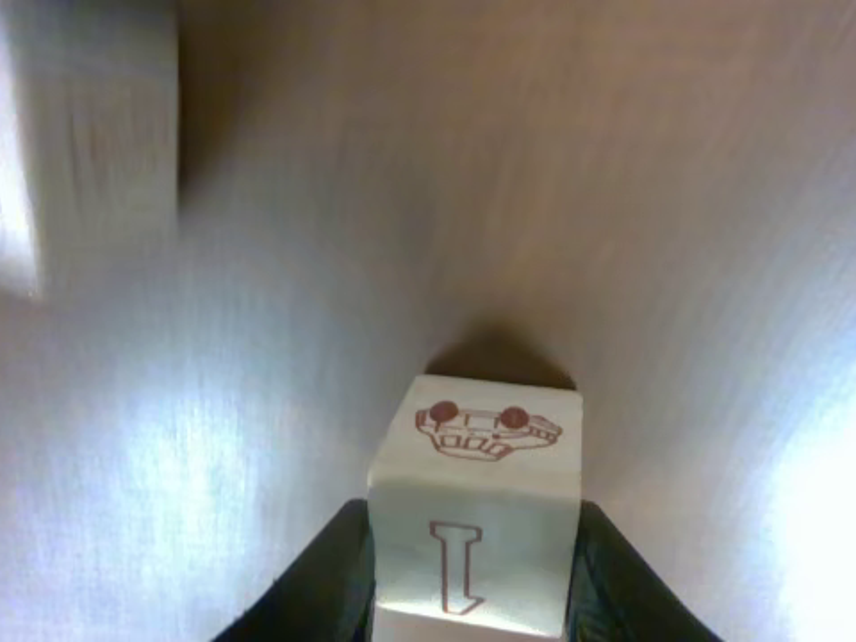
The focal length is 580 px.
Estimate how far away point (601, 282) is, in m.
0.098
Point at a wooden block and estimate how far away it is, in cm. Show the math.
Position in the image: (475, 471)
Endpoints: (369, 492), (578, 516)
Apparent size = sqrt((578 - 369)**2 + (516 - 492)**2) = 210 px
Real size ~ 3.1 cm
Distance from the camera = focal length * real size / apparent size = 580 * 3.1 / 210 = 8.6 cm
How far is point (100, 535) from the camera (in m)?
0.146
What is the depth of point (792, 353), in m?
0.096
